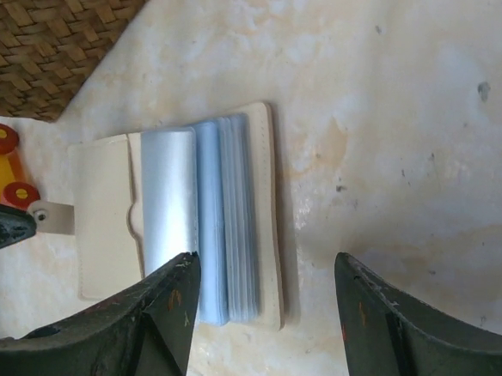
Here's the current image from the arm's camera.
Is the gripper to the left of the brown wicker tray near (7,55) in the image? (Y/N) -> N
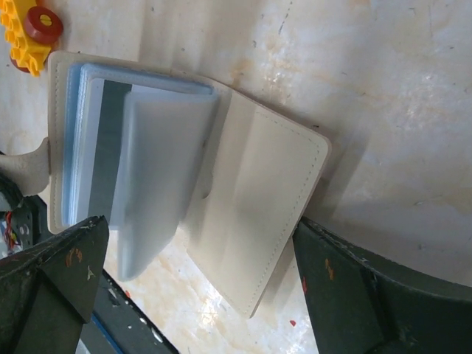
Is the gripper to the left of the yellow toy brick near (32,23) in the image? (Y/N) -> N
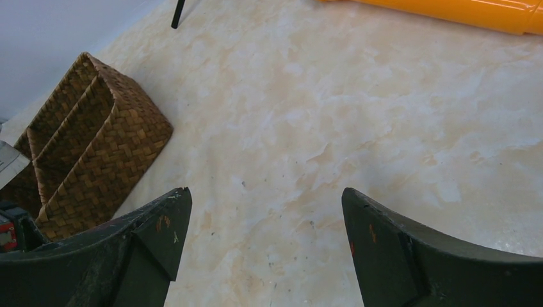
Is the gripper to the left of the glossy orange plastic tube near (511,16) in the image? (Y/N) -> Y
